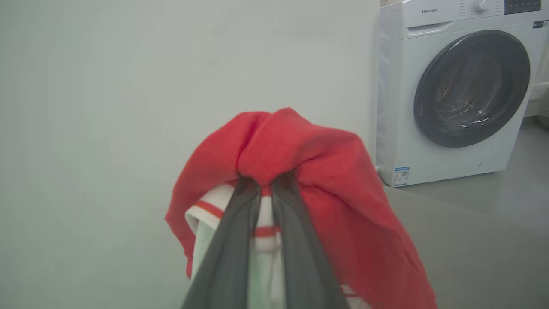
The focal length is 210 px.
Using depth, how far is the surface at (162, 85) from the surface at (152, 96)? roughly 2.6 centimeters
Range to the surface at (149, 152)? roughly 38.5 centimeters
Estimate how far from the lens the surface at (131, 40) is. roughly 34.5 centimeters
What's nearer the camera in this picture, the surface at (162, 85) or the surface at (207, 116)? the surface at (162, 85)
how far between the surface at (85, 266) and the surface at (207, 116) roughly 35.1 centimeters
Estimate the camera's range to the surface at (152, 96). roughly 37.2 centimeters
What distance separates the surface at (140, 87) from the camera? roughly 35.7 centimeters
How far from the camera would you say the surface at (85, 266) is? roughly 35.6 centimeters
